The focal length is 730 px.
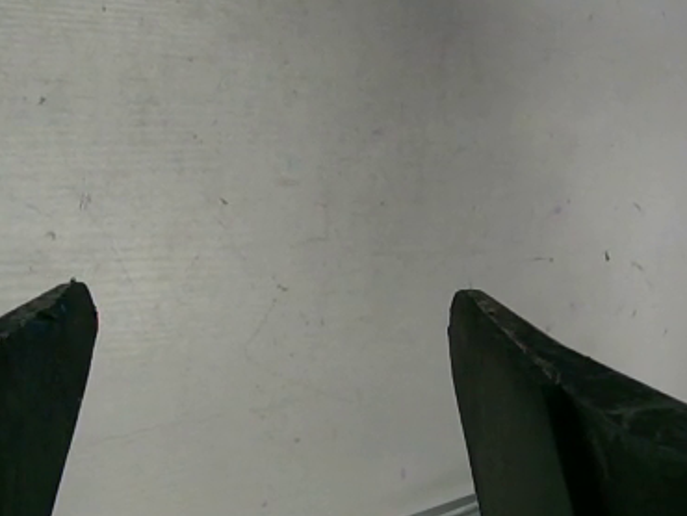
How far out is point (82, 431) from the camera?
323 millimetres

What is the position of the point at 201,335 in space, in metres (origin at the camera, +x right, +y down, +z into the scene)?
(-0.069, 0.037, 0.349)

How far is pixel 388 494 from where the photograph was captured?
44.9 cm

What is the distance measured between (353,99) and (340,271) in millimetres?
91

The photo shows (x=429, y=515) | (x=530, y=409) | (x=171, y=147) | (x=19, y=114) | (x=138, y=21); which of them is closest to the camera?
(x=530, y=409)

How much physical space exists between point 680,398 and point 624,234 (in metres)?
0.183

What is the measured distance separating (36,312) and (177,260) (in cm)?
21.3

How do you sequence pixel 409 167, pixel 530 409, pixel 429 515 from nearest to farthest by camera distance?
pixel 530 409 → pixel 409 167 → pixel 429 515

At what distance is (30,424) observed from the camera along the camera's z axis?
0.116m

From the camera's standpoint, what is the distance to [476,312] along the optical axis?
130 millimetres

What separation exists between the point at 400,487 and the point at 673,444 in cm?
40.0

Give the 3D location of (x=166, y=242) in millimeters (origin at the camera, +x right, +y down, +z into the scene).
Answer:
(-81, -7, 328)

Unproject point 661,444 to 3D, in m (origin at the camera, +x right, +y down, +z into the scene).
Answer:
(0.030, 0.018, 0.072)

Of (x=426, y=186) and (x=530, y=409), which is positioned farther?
(x=426, y=186)

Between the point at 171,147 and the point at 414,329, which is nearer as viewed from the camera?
the point at 171,147

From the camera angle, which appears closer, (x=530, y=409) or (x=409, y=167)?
(x=530, y=409)

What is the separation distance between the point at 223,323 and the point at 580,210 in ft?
0.893

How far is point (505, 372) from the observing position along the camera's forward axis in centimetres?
11.1

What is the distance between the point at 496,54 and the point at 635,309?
248 millimetres

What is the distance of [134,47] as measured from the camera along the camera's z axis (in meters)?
0.301

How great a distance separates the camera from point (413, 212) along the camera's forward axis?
0.414m

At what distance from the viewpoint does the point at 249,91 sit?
33.7cm

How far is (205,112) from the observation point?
12.83 inches
